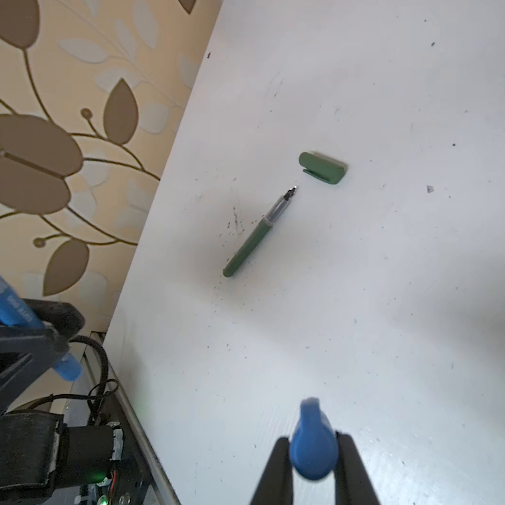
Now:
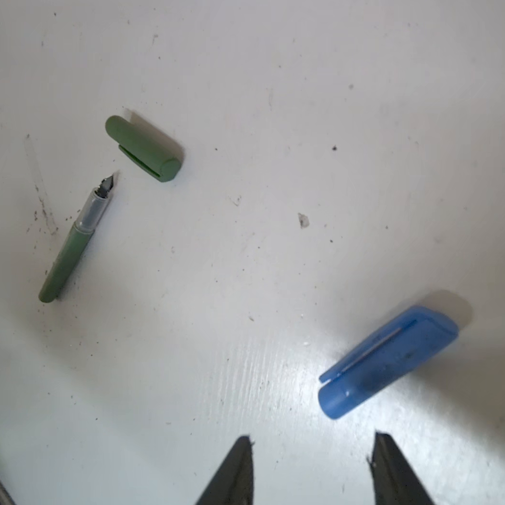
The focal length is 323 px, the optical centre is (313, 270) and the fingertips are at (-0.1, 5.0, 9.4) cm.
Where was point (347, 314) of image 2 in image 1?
[458, 240]
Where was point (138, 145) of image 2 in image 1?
[318, 165]
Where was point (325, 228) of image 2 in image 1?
[445, 190]
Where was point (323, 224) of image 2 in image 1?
[444, 188]
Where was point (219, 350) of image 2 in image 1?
[358, 284]
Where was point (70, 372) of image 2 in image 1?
[231, 325]
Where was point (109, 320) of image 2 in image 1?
[272, 281]
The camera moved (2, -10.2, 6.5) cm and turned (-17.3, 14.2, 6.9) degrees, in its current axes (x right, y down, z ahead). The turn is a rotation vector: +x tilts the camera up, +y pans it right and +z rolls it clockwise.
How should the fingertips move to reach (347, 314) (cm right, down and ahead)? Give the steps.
In image 1: (458, 240)
Lens distortion: small
Corrected for the turn = (458, 240) rotated by (17.3, -14.2, -6.9) degrees = (367, 129)
Shift in y = 129 - 314 = -185 px
Pixels from centre = 129 - 270 = -141 px
Depth = (focal length · move down - pixels from centre · move ahead) / shift = (323 · (-10.2) - (-141) · 6.5) / (-185) = (-3294.6 - (-916.5)) / (-185) = -2378.1 / (-185) = 12.9 cm
Right of the camera = (x - centre x) · depth / focal length = (347 - 313) · 12.9 / 323 = 1.4 cm
Down from the camera = (y - centre y) · depth / focal length = (314 - 270) · 12.9 / 323 = 1.8 cm
Offset = (right, down, depth) - fingertips = (1.4, 1.8, 12.9) - (-0.1, 5.0, 9.4) = (1.5, -3.2, 3.5) cm
Between the fingers? no
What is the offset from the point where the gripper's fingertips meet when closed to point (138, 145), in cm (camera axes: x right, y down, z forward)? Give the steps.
In image 1: (318, 165)
Lens distortion: small
Corrected for the turn = (318, 165) rotated by (17.3, -14.2, -6.9) degrees = (208, 40)
Shift in y = 40 - 145 = -105 px
Pixels from centre = 40 - 270 = -230 px
Depth = (focal length · move down - pixels from centre · move ahead) / shift = (323 · (-10.2) - (-230) · 6.5) / (-105) = (-3294.6 - (-1495)) / (-105) = -1799.6 / (-105) = 17.1 cm
Right of the camera ≈ -9.4 cm
Down from the camera ≈ -6.2 cm
Offset = (right, down, depth) - fingertips = (-9.4, -6.2, 17.1) - (-0.1, 5.0, 9.4) = (-9.3, -11.2, 7.7) cm
Between the fingers? no
